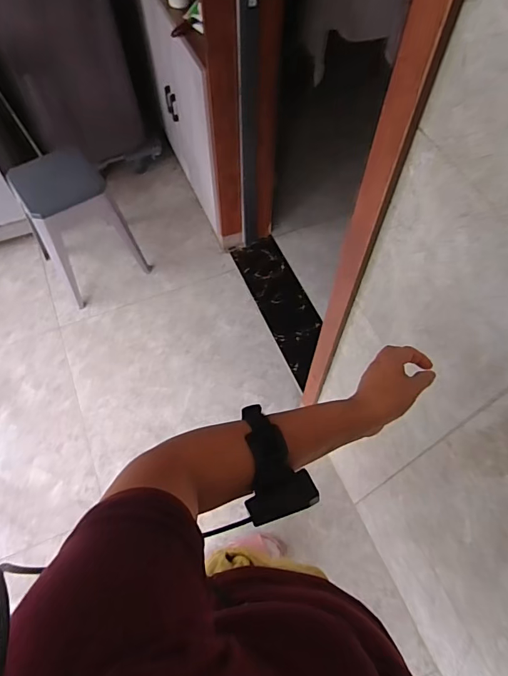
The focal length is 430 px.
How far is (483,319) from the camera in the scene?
57.8 cm

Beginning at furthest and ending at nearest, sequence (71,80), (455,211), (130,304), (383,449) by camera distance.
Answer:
(71,80) → (130,304) → (383,449) → (455,211)

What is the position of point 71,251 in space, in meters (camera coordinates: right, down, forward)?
(-0.867, -0.411, 2.059)

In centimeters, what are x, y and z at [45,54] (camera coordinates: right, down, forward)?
(-94.0, -127.8, 198.5)

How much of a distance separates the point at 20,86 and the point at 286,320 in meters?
1.667

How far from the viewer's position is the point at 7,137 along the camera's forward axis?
1.902 m

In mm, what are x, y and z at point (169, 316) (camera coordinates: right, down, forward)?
(-358, -88, 1819)

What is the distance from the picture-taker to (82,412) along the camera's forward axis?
5.200ft

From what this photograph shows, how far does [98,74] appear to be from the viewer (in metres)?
2.026

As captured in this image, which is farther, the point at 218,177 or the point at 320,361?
the point at 218,177

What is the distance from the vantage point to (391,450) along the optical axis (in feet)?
3.318

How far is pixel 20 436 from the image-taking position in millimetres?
1557

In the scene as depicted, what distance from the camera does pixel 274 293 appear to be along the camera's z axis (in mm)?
1856

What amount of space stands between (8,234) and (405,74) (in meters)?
1.808

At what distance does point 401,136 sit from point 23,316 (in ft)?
5.565

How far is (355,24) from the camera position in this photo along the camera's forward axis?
2139 millimetres

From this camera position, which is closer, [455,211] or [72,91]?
[455,211]

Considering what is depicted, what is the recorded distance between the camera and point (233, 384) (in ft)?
5.458

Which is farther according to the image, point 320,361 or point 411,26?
point 320,361

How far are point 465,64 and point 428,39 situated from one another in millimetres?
52

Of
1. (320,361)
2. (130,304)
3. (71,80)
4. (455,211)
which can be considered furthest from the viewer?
(71,80)

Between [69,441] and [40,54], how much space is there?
1.729m

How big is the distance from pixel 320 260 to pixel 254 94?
2.524ft
